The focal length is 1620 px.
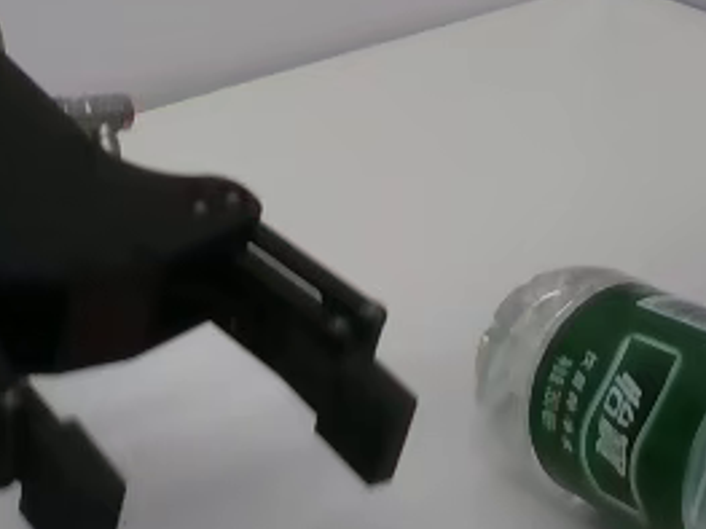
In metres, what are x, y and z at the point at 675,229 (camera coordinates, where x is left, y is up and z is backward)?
(-0.118, 0.013, -0.613)

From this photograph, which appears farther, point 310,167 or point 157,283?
point 310,167

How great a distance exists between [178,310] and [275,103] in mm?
500

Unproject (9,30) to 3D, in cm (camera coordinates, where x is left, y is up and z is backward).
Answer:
(17.9, 12.1, -83.0)

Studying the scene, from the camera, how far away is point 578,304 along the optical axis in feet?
1.396

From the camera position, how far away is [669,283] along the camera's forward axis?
57.5cm

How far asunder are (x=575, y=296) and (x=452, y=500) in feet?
0.254

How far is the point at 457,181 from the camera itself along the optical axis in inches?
27.23

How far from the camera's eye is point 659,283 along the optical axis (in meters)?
0.576

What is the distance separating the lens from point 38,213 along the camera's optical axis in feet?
1.052

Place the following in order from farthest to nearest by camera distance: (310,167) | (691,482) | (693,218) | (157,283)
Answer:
(310,167), (693,218), (691,482), (157,283)

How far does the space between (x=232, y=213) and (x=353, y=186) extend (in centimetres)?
37.4

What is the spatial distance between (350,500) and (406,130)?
1.003 ft

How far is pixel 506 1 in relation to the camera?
91.7cm

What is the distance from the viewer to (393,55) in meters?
0.864

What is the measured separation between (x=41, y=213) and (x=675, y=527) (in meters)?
0.167

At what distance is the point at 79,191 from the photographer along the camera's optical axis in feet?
1.078

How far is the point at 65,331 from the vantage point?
0.312m

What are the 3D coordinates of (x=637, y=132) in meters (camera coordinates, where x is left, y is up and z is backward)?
(-0.121, 0.057, -0.706)

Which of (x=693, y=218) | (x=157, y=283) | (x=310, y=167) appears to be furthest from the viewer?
(x=310, y=167)

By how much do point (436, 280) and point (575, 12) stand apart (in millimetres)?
321

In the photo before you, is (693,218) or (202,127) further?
(202,127)
